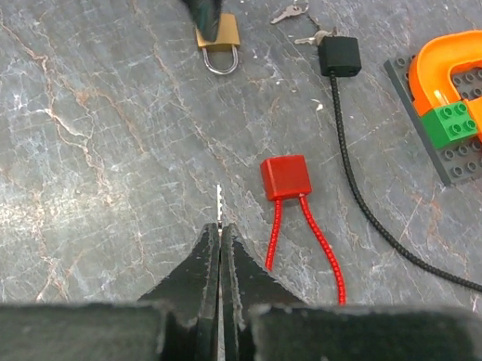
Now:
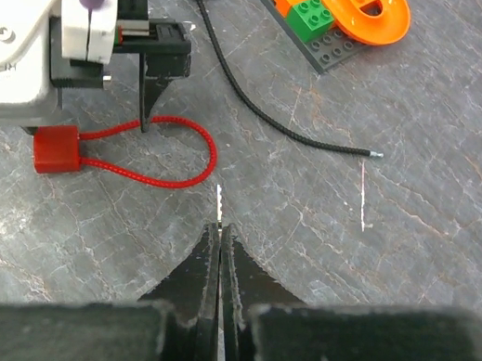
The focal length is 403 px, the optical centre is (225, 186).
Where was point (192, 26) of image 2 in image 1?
[319, 106]
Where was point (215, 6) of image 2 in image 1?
[348, 88]
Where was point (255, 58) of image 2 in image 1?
[379, 153]
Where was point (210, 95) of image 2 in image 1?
[322, 185]
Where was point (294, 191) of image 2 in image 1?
hidden
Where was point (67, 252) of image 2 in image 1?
hidden
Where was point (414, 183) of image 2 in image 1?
out of view
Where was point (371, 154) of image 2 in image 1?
out of view
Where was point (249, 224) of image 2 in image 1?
hidden
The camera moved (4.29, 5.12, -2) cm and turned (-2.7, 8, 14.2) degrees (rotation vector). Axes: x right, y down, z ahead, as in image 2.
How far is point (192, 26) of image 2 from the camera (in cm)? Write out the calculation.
Match in image 1: (319, 106)
Lens distortion: small
Without the rotation = (319, 106) rotated by (2.7, -8, -14.2) degrees = (238, 74)
Parallax in y = 74 - 26 = 48 px
Pixels from centre = 74 - 186 = -112 px
Depth = (focal length × move down - pixels from centre × move ahead) / parallax = (403 × 5.12 - (-112) × (-2)) / 48 = (2063.36 - 224) / 48 = 1839.36 / 48 = 38.3 cm
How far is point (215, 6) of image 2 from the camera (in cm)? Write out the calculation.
Match in image 1: (348, 88)
Lens distortion: small
Without the rotation = (348, 88) rotated by (2.7, -8, -14.2) degrees = (261, 51)
Parallax in x = 261 - 215 = 46 px
Pixels from centre = 261 - 225 = 36 px
Depth = (focal length × move right - pixels from centre × move ahead) / parallax = (403 × 4.29 - 36 × (-2)) / 46 = (1728.87 - (-72)) / 46 = 1800.87 / 46 = 39.1 cm
